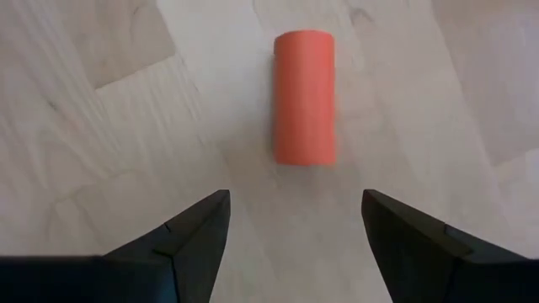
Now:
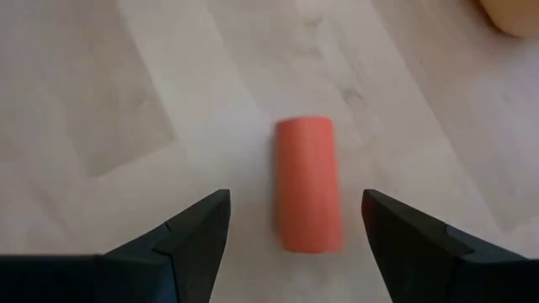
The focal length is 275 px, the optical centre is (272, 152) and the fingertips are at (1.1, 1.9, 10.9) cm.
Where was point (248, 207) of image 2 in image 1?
[246, 127]
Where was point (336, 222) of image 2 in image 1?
[329, 139]
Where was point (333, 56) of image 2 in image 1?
out of view
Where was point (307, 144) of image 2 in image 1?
[305, 60]
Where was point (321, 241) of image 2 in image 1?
[314, 156]
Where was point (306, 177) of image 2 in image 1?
[301, 94]
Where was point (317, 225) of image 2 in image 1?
[310, 141]
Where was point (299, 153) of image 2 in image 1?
[296, 70]
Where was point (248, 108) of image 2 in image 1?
[248, 23]
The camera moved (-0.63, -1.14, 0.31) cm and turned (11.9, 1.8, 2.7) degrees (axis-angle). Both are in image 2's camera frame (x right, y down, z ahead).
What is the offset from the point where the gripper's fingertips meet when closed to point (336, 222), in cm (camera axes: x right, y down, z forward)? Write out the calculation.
In image 1: (329, 139)
Lens distortion: small
Corrected for the turn = (329, 139) rotated by (-11.9, -1.8, -2.7) degrees = (321, 194)
Parallax in y = 194 - 222 = -28 px
Pixels from centre = 194 - 152 = 42 px
Depth = (focal length * move down - pixels from centre * move ahead) / parallax = (275 * (-1.14) - 42 * 0.31) / (-28) = (-313.5 - 13.02) / (-28) = -326.52 / (-28) = 11.7 cm
Right of the camera = (x - centre x) * depth / focal length = (336 - 272) * 11.7 / 275 = 2.7 cm
Down from the camera = (y - centre y) * depth / focal length = (222 - 152) * 11.7 / 275 = 3.0 cm
Offset = (right, down, depth) - fingertips = (2.7, 3.0, 11.7) - (1.1, 1.9, 10.9) = (1.6, 1.1, 0.8) cm
Would the fingertips close on that exact spot? maybe
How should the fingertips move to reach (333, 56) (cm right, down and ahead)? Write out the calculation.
In image 1: out of view, so can't triangulate
Depth by eye ~ 16.1 cm
Right of the camera = (x - centre x) * depth / focal length = (333 - 272) * 16.1 / 275 = 3.6 cm
Down from the camera = (y - centre y) * depth / focal length = (56 - 152) * 16.1 / 275 = -5.6 cm
Offset = (right, down, depth) - fingertips = (3.6, -5.6, 16.1) - (1.1, 1.9, 10.9) = (2.5, -7.5, 5.2) cm
Would the fingertips close on that exact spot? no
